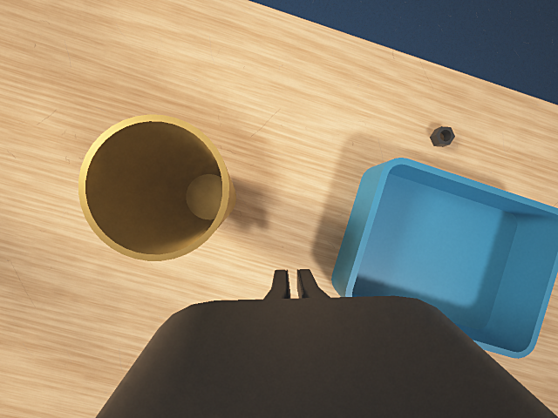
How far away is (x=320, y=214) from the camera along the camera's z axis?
216mm

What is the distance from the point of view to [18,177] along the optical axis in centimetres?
20.0

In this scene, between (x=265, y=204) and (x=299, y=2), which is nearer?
(x=265, y=204)

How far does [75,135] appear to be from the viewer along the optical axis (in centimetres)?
20.3

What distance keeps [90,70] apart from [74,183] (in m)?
0.10

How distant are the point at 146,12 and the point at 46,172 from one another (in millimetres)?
164

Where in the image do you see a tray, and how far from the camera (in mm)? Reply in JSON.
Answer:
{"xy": [452, 252], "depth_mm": 220}

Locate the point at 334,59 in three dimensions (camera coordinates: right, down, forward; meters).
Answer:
(0.051, -0.137, 0.215)

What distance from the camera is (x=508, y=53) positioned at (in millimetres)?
958

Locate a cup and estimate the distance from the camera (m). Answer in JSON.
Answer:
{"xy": [154, 187], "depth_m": 0.156}

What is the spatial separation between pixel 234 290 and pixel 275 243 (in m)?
0.06

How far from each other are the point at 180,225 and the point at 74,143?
0.436ft

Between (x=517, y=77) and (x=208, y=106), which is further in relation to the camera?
(x=517, y=77)

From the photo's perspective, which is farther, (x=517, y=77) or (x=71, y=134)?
(x=517, y=77)

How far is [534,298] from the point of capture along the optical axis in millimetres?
195

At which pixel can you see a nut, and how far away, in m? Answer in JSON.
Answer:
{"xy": [446, 135], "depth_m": 0.218}

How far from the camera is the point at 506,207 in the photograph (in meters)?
0.21

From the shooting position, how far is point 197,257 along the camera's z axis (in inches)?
8.26

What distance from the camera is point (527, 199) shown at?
0.19 meters

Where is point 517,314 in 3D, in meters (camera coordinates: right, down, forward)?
(0.206, 0.092, 0.202)
